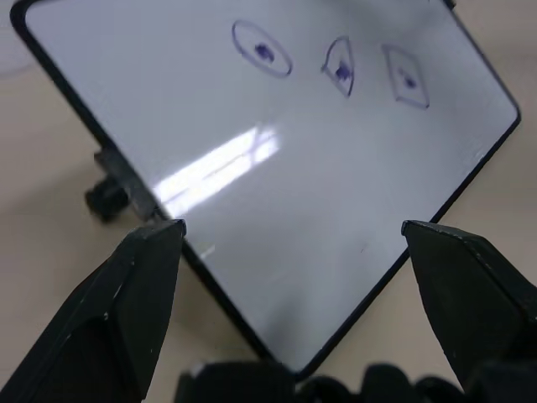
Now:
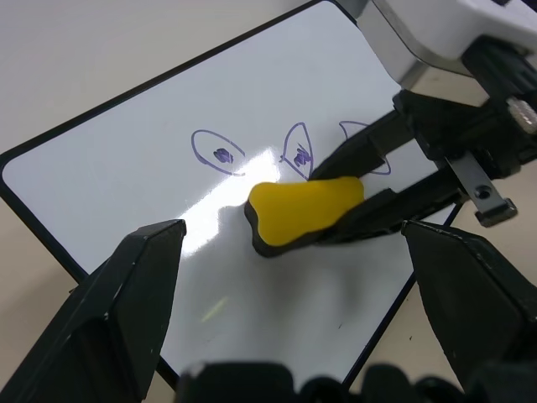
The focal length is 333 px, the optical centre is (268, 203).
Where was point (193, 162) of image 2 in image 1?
[232, 51]
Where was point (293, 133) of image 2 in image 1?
[336, 45]
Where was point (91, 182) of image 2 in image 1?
[124, 49]
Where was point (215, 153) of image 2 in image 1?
[256, 47]
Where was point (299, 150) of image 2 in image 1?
[341, 63]
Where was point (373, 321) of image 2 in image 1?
[400, 245]
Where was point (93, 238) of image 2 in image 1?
[123, 108]
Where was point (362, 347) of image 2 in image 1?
[388, 268]
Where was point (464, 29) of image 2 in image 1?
out of view
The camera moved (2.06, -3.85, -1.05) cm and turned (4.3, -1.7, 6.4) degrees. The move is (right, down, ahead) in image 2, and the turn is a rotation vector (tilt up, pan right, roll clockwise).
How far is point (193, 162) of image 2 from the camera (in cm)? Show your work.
In image 1: (232, 51)
Lens distortion: small
Corrected for the turn = (232, 51) rotated by (-4.3, 1.7, -6.4) degrees = (228, 85)
Parallax in y = 85 − 162 = -77 px
Pixels from centre = 85 − 203 = -118 px
Depth = (focal length × move down − pixels from centre × move ahead) ÷ parallax = (333 × (-3.85) − (-118) × (-1.05)) ÷ (-77) = (-1282.05 − 123.9) ÷ (-77) = -1405.95 ÷ (-77) = 18.3 cm
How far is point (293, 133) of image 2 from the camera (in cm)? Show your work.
In image 1: (336, 45)
Lens distortion: small
Corrected for the turn = (336, 45) rotated by (-4.3, 1.7, -6.4) degrees = (328, 67)
Parallax in y = 67 − 133 = -66 px
Pixels from centre = 67 − 203 = -136 px
Depth = (focal length × move down − pixels from centre × move ahead) ÷ parallax = (333 × (-3.85) − (-136) × (-1.05)) ÷ (-66) = (-1282.05 − 142.8) ÷ (-66) = -1424.85 ÷ (-66) = 21.6 cm
